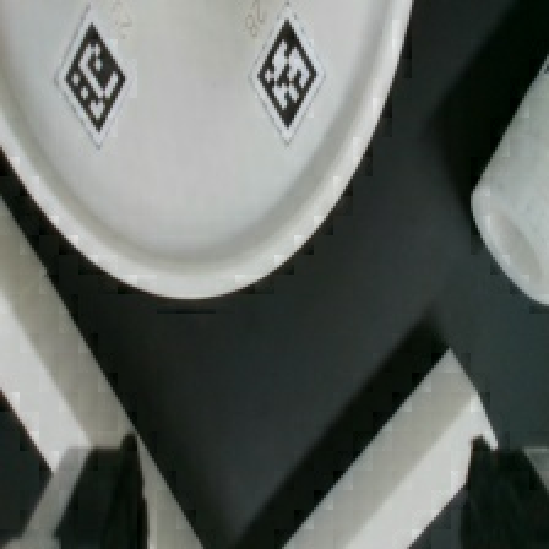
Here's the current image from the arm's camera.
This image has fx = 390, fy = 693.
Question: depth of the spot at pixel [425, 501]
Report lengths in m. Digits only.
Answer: 0.192

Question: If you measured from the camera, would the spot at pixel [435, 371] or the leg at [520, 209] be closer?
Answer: leg at [520, 209]

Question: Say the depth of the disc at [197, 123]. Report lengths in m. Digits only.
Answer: 0.183

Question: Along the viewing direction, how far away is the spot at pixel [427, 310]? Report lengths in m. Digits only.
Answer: 0.205

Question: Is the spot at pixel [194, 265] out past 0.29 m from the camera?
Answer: No.

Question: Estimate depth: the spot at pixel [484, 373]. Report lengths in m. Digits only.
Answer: 0.213

